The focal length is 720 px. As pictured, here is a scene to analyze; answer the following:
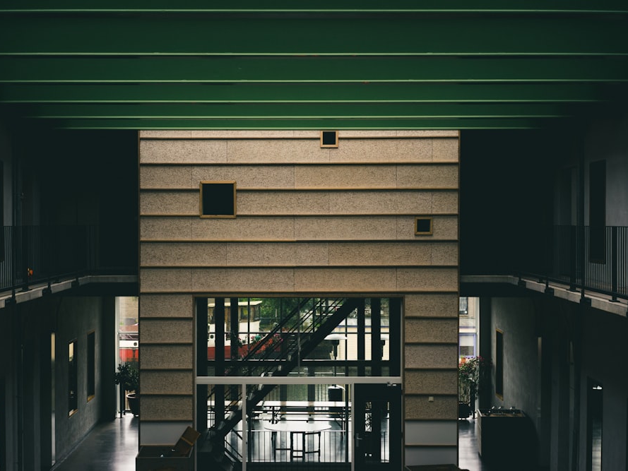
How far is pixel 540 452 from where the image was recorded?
584 inches

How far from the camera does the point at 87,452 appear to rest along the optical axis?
51.6 feet

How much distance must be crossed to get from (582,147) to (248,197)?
585 centimetres

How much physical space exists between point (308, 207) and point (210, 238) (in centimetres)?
188

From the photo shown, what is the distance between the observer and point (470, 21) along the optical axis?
6.83m

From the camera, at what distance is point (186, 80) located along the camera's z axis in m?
8.26

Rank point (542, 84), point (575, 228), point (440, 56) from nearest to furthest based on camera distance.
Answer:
point (440, 56) → point (542, 84) → point (575, 228)

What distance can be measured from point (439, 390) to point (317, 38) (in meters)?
8.20

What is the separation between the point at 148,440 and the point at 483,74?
29.2ft

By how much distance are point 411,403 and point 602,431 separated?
127 inches

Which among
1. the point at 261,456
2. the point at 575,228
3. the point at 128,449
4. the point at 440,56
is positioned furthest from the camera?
the point at 128,449

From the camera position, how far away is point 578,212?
1248 centimetres

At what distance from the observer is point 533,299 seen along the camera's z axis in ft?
47.8

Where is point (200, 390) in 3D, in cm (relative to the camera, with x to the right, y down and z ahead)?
(-212, 290, 1340)

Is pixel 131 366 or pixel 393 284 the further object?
pixel 131 366

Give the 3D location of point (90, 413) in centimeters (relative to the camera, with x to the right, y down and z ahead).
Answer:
(-559, 444, 1779)

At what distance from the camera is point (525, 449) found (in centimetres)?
1508

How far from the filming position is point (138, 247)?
45.2ft

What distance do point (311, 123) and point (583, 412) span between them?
22.8 feet

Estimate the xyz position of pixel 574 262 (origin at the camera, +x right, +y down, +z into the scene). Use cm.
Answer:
(402, 41, 1113)

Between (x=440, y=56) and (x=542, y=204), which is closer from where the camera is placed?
(x=440, y=56)

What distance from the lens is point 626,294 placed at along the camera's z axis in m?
9.70

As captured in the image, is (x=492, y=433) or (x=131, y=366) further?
(x=131, y=366)
